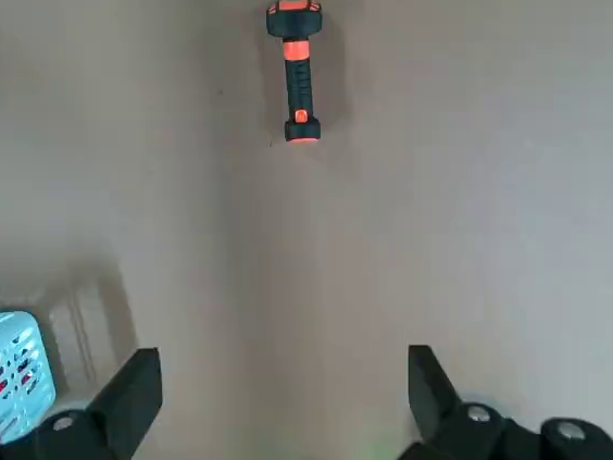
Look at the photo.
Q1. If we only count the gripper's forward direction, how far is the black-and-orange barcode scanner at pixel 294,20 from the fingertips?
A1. 0.369 meters

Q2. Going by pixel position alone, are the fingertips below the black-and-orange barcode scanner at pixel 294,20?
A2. yes

